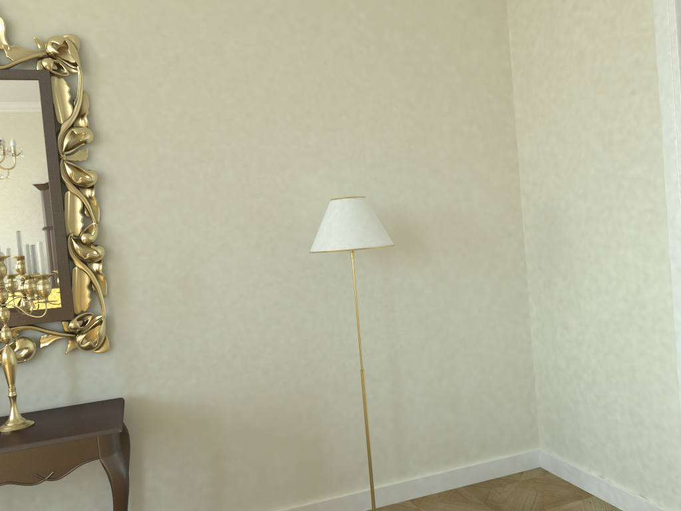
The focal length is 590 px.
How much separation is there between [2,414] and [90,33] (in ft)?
5.44

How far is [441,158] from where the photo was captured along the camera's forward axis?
312cm

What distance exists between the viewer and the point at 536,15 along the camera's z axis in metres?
3.03

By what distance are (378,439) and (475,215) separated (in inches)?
50.6

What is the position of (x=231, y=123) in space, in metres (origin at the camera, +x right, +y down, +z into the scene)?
(-0.51, -0.62, 2.76)

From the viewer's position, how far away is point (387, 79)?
9.90 feet

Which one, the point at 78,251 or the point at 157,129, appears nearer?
the point at 78,251

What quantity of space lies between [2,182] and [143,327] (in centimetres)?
83

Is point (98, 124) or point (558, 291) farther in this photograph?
point (558, 291)

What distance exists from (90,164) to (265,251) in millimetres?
855

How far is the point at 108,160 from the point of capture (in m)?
2.58

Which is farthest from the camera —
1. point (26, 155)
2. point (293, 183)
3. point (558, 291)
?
point (558, 291)

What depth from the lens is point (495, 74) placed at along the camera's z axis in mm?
3229

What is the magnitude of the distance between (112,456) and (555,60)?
2.66 meters

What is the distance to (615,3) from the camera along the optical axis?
2.55 m

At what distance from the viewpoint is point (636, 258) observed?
101 inches

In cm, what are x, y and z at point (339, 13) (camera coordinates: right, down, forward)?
(0, -120, 293)

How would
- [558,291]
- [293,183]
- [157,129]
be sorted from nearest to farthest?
[157,129]
[293,183]
[558,291]

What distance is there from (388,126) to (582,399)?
5.55ft

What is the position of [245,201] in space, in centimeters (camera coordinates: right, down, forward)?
(-45, -26, 278)

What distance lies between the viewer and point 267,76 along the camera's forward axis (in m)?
2.81

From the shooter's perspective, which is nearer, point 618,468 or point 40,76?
point 40,76

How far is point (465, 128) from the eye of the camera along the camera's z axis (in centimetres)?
317
